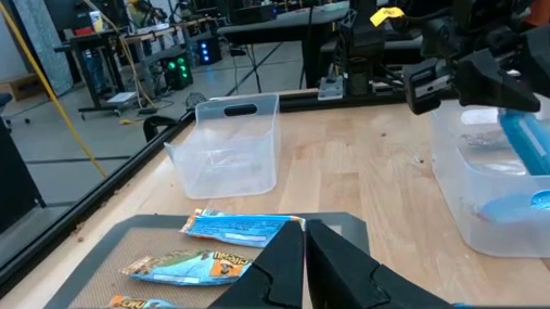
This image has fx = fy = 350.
From the camera's point of view, is the point at (13, 146) or the point at (90, 55) farther away?

The point at (90, 55).

Which one's nearer, the point at (244, 111) or the point at (451, 164)?

The point at (451, 164).

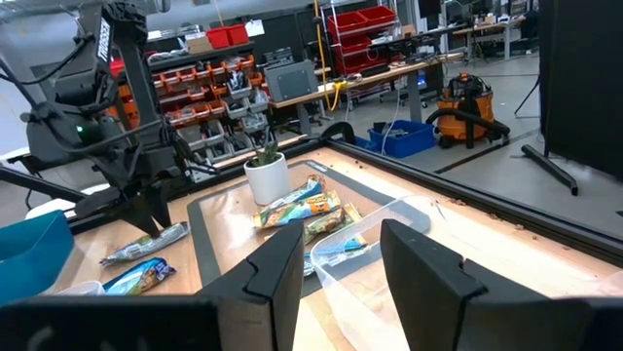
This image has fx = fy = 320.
From the camera's point of view, is the point at (506, 134) or the point at (284, 22) farther away?

The point at (284, 22).

Which one's nearer, the point at (193, 141) or the point at (224, 219)?

The point at (224, 219).

